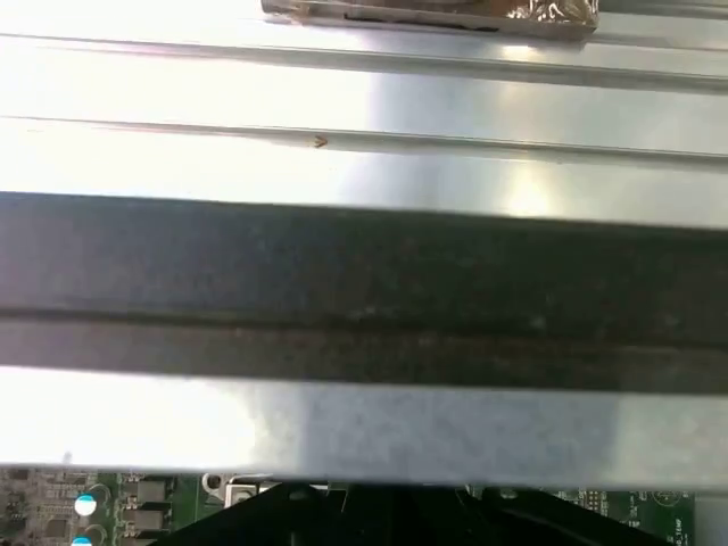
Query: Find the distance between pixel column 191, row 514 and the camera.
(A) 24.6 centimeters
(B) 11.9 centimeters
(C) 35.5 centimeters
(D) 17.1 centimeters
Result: D
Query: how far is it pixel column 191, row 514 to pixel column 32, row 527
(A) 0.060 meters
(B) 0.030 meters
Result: A
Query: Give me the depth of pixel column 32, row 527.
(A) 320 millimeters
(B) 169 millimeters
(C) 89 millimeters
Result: B
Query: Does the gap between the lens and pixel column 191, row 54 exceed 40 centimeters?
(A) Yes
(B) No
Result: B
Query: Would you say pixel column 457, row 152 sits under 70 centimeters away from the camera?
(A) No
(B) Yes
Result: B
